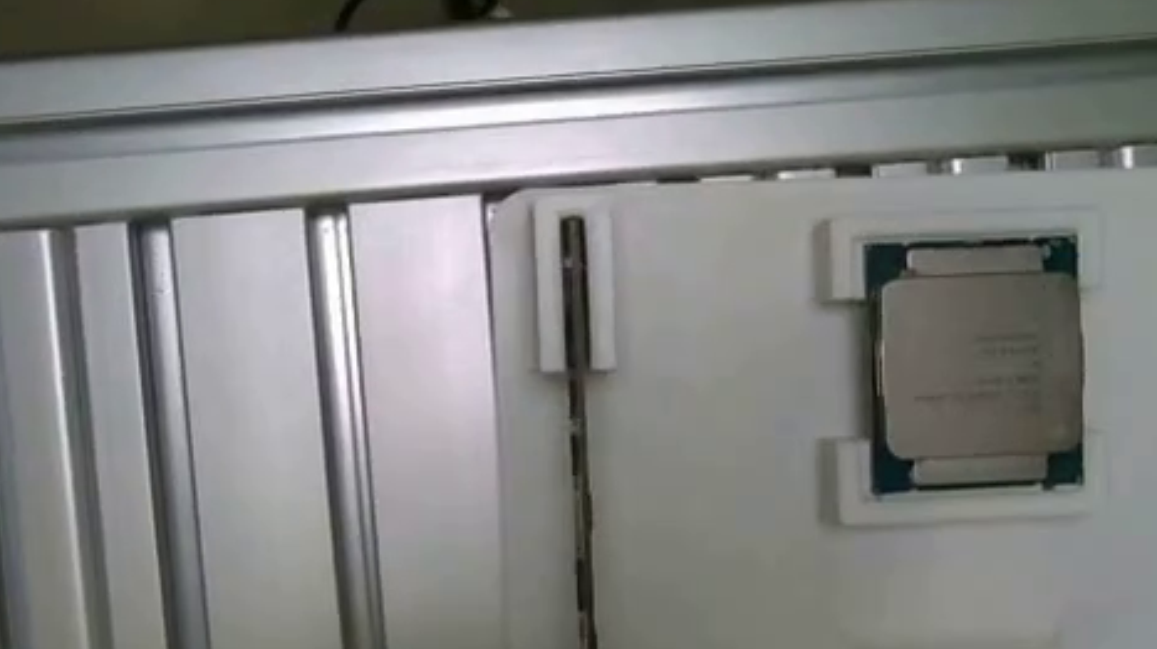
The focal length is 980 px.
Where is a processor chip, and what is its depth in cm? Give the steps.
Position in the image: (974, 315)
Endpoints: (971, 244), (980, 487)
Apparent span = √((980 − 971)² + (487 − 244)²) = 243 px
True span ≈ 5.1 cm
Depth = focal length × true span ÷ apparent span = 980 × 5.1 ÷ 243 = 20.6 cm
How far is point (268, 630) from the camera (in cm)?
22.1
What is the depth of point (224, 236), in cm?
21.9
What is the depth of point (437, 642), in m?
0.220
